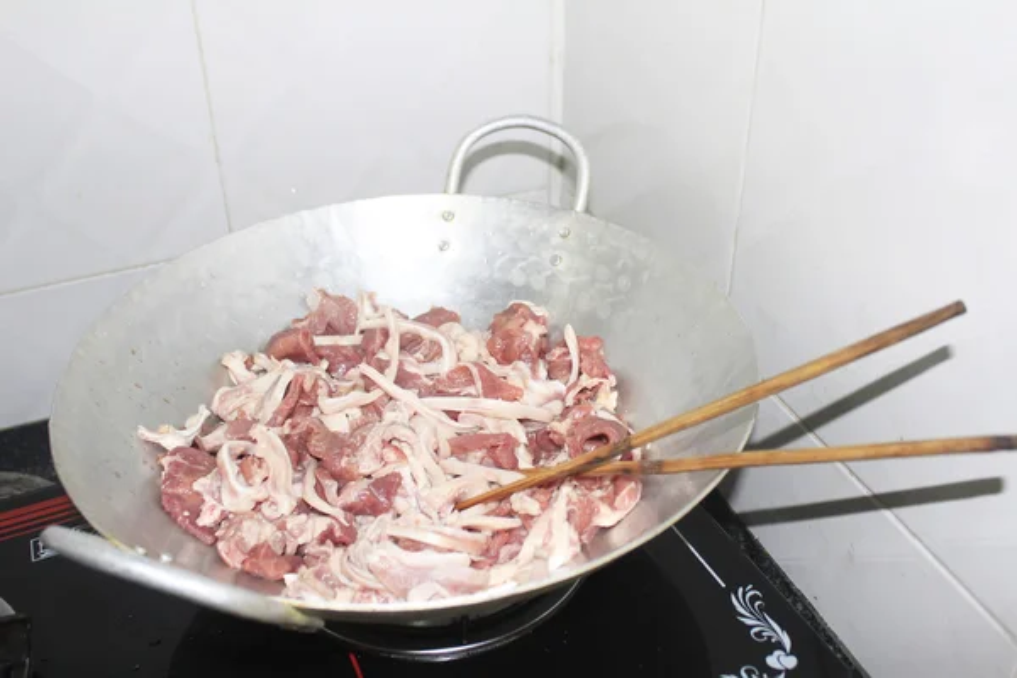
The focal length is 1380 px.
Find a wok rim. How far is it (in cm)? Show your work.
Position in the image: (409, 605)
Endpoints: (53, 407), (739, 453)
Size in pixels = √((739 - 53)² + (453 - 407)²) = 688 px
Physical size ≈ 32.7 cm
Distance from the camera = focal length · physical size / size in pixels = 1380 · 32.7 / 688 = 65.6 cm
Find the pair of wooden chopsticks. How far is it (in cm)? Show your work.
Position in the image: (746, 399)
Endpoints: (456, 505), (1016, 439)
Size in pixels = √((1016 - 456)² + (505 - 439)²) = 564 px
Physical size ≈ 26.8 cm
Distance from the camera = focal length · physical size / size in pixels = 1380 · 26.8 / 564 = 65.6 cm
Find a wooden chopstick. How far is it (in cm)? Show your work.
Position in the image: (726, 404)
Endpoints: (456, 505), (965, 307)
Size in pixels = √((965 - 456)² + (505 - 307)²) = 546 px
Physical size ≈ 26.0 cm
Distance from the camera = focal length · physical size / size in pixels = 1380 · 26.0 / 546 = 65.7 cm
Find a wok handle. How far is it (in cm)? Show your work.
Position in the image: (175, 580)
Endpoints: (43, 536), (321, 627)
Size in pixels = √((321 - 43)² + (627 - 536)²) = 293 px
Physical size ≈ 13.3 cm
Distance from the camera = focal length · physical size / size in pixels = 1380 · 13.3 / 293 = 62.6 cm
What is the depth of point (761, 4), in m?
0.79
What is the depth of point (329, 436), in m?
0.82
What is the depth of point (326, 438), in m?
0.82
